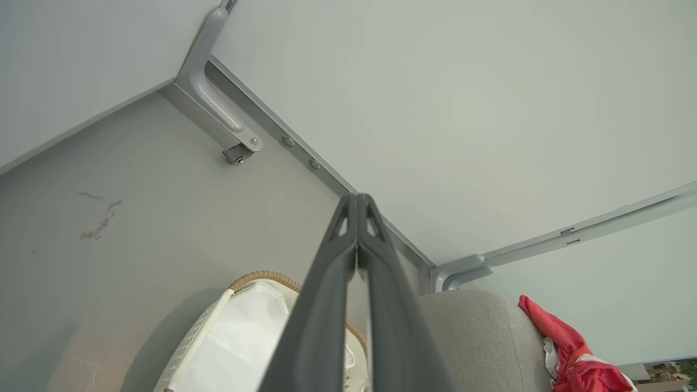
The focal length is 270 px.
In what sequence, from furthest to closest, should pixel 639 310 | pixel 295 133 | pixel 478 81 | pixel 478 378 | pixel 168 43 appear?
1. pixel 639 310
2. pixel 295 133
3. pixel 478 81
4. pixel 478 378
5. pixel 168 43

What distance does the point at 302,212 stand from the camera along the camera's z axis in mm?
699

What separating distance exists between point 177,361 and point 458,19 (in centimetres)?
65.7

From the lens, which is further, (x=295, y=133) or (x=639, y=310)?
(x=639, y=310)

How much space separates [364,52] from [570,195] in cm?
62.1

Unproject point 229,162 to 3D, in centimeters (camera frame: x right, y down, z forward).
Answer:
(-27.7, -5.5, 60.7)

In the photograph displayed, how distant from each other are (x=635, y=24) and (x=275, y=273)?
71.6 centimetres

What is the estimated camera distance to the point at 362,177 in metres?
0.751

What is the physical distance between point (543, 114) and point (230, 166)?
692 millimetres

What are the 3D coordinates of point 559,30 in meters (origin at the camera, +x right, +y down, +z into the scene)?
(0.367, -0.273, 0.443)

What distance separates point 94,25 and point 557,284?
1251mm

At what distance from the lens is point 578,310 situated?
0.937 metres

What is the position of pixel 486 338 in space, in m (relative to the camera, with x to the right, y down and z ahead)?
(0.270, 0.300, 0.507)

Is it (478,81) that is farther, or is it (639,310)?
(639,310)

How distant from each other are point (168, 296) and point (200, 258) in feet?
0.255

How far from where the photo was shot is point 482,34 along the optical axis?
476mm

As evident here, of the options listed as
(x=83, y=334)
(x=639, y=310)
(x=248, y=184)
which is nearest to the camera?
(x=83, y=334)

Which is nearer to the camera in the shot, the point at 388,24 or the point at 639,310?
the point at 388,24

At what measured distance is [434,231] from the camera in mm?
834

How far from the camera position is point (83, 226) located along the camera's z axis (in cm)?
37.3

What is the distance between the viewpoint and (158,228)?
446 mm

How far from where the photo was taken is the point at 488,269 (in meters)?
0.879

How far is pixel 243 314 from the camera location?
40.8cm
